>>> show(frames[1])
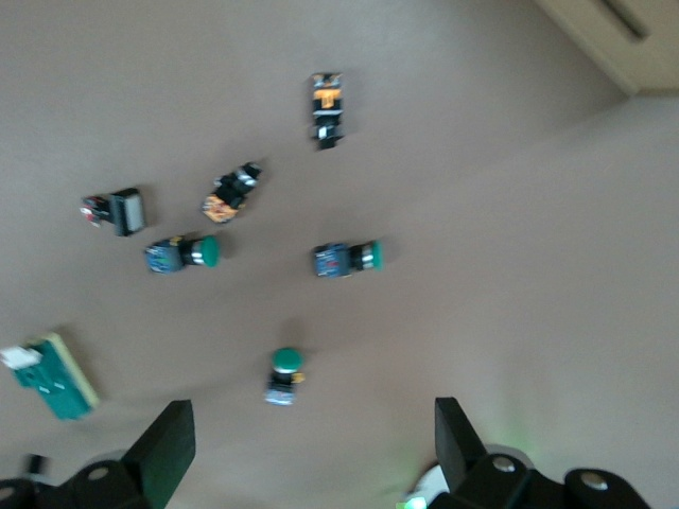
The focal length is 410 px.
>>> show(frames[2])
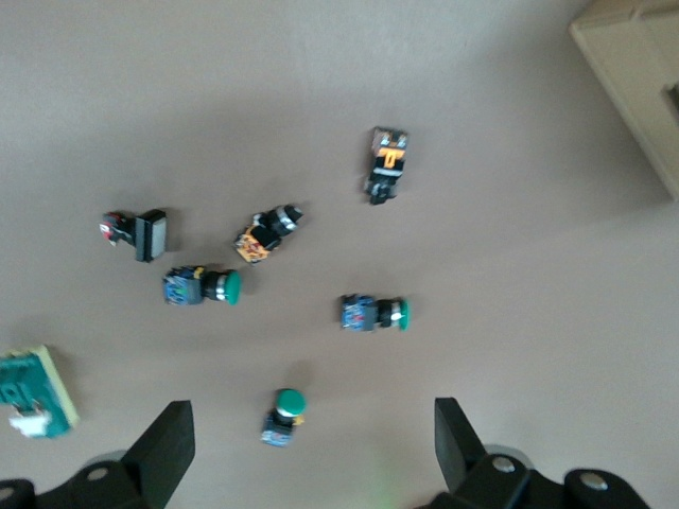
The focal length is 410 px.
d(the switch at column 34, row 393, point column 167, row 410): 46.3 cm
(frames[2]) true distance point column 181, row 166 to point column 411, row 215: 25.2 cm
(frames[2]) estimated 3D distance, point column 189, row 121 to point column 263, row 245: 14.4 cm
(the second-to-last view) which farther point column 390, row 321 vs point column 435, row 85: point column 390, row 321
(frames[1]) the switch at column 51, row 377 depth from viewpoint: 52.6 cm
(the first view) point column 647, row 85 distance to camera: 42.1 cm
